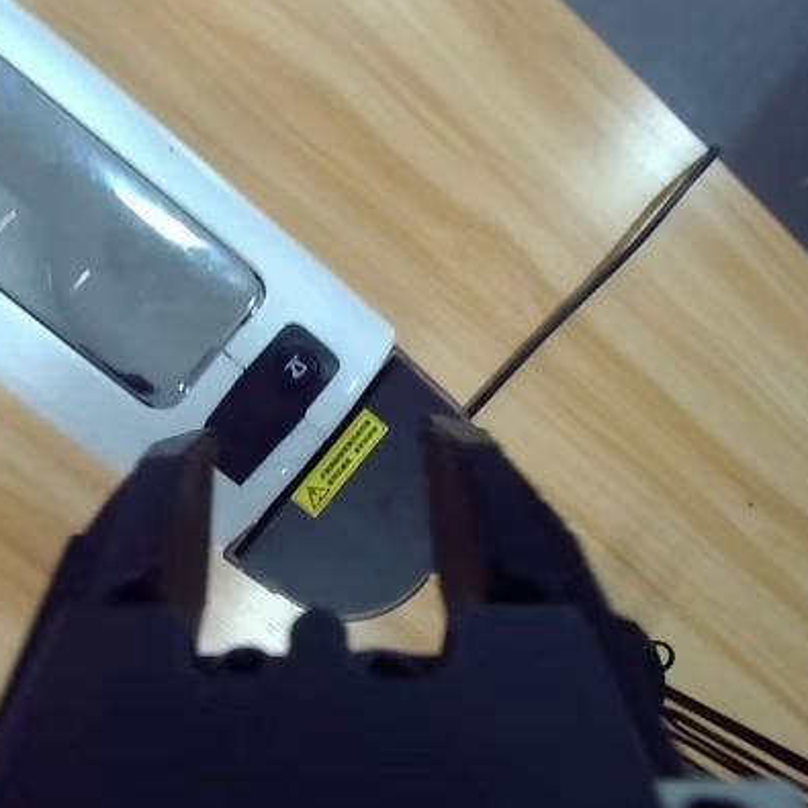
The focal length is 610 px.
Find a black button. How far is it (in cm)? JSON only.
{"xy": [291, 371], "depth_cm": 17.4}
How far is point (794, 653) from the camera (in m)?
0.454
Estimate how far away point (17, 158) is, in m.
0.165
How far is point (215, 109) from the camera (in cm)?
38.6
